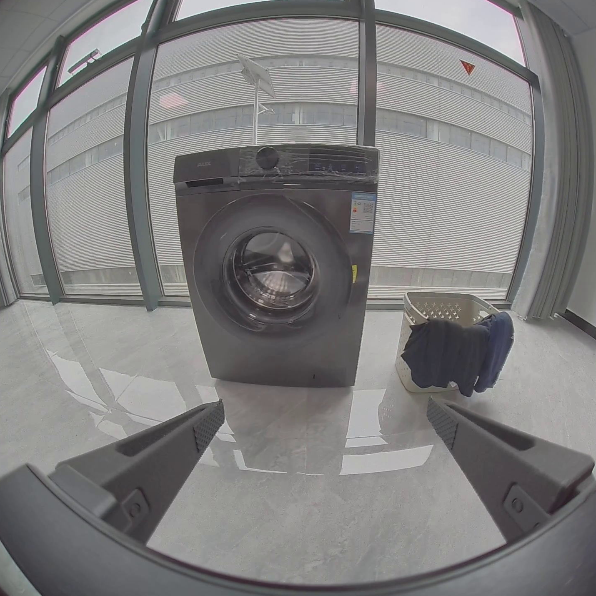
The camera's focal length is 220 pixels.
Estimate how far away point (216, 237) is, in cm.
58.9
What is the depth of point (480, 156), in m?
1.15
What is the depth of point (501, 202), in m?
1.28
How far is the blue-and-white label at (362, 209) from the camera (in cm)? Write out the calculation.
Real size ≈ 10.9 cm
Edges: (361, 233), (364, 193)
Size in pixels = √((364 − 361)² + (233 − 193)²) = 40 px
Distance from the camera = focal length × real size ÷ size in pixels = 220 × 10.9 ÷ 40 = 60.0 cm
